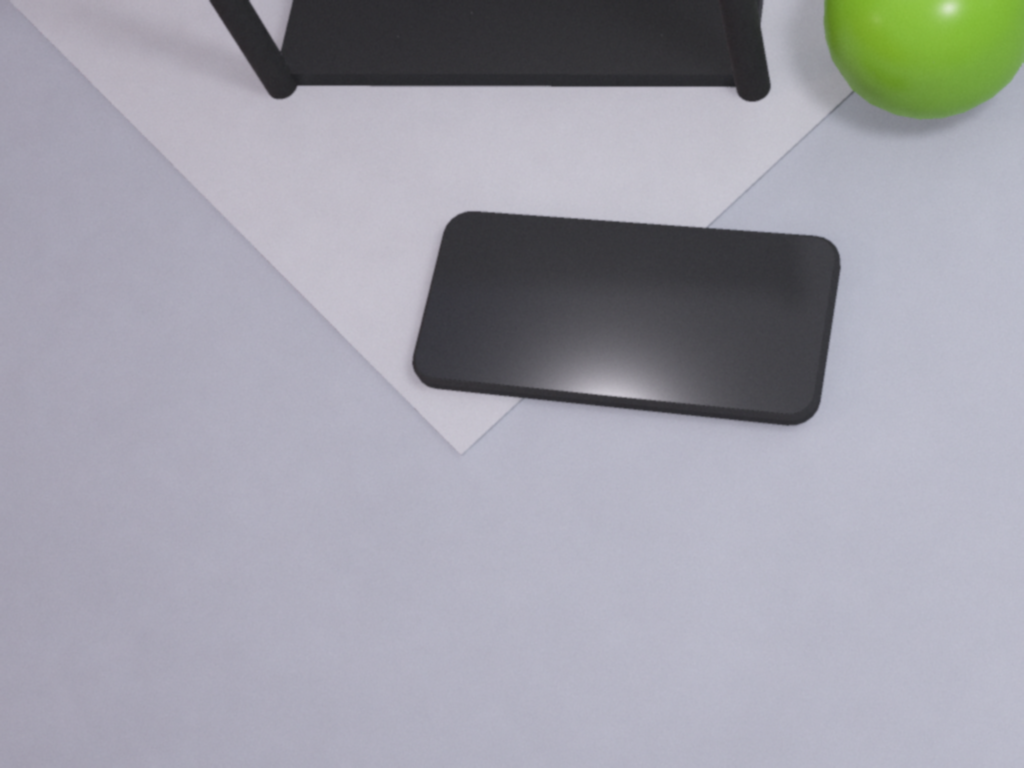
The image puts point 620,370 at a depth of 64 cm.
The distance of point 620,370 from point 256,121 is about 21 cm.
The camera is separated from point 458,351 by 66 cm.
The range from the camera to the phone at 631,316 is 65 cm.
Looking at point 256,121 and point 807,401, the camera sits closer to point 807,401.
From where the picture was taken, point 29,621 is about 67 cm away.
